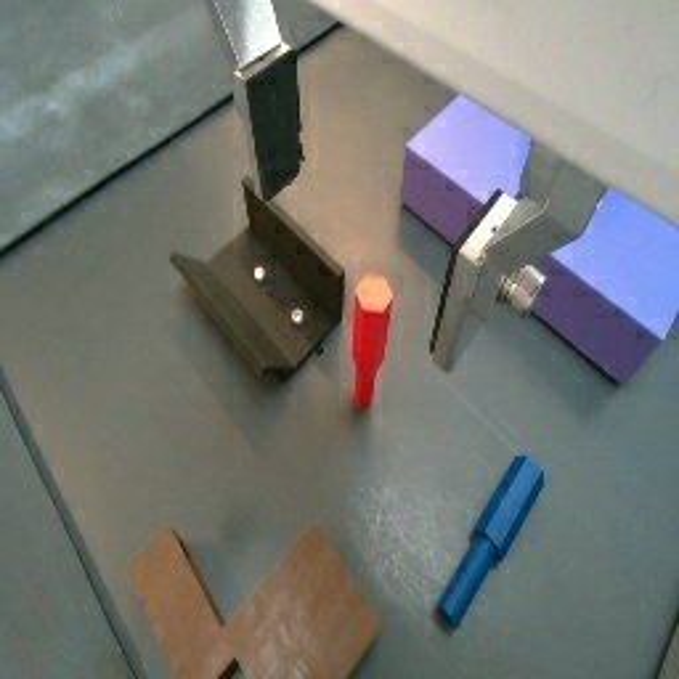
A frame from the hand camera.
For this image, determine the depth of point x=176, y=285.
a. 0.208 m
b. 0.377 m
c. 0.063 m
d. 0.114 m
b
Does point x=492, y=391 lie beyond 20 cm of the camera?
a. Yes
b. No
a
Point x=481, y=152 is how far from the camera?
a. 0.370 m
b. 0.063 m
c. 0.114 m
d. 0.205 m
a
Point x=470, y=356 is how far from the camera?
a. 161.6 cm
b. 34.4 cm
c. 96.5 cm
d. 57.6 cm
b
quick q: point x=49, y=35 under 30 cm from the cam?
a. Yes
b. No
b
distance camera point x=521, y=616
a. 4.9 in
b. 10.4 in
b
